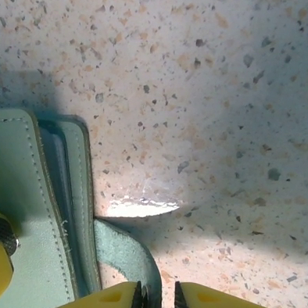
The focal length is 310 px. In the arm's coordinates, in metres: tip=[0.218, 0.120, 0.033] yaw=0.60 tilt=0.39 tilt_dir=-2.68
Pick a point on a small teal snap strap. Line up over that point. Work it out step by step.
Small teal snap strap: at (128, 254)
Going straight down, the gripper lands at: (184, 247)
Error right in the image: about -0.021 m
Error up in the image: about -0.004 m
Image right, in the arm's axes = (cos(yaw), sin(yaw)) = (cos(0.60), sin(0.60)) = (0.825, 0.565)
Image up, in the arm's axes = (-sin(yaw), cos(yaw)) = (-0.565, 0.825)
Move = error right * image right + error up * image up = -0.021 * (0.825, 0.565) + (-0.004) * (-0.565, 0.825) = (-0.015, -0.015) m
New position = tip + move = (0.218, 0.120) + (-0.015, -0.015) = (0.203, 0.105) m
Distance to move = sqrt((-0.015)^2 + (-0.015)^2) = 0.021 m
Lined up to begin with (within 0.02 m)? 0.021 >= 0.02, so no
